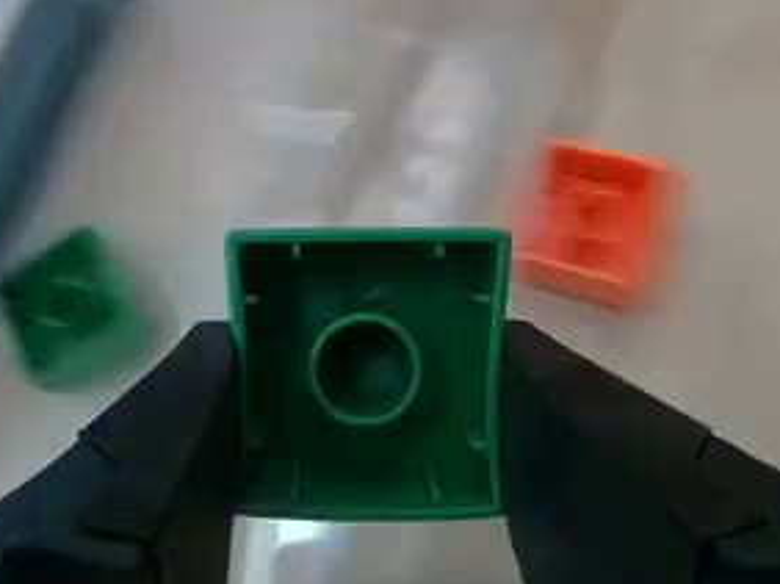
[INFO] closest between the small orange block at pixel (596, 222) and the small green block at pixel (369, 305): The small green block.
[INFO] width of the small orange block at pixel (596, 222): 3 centimetres.
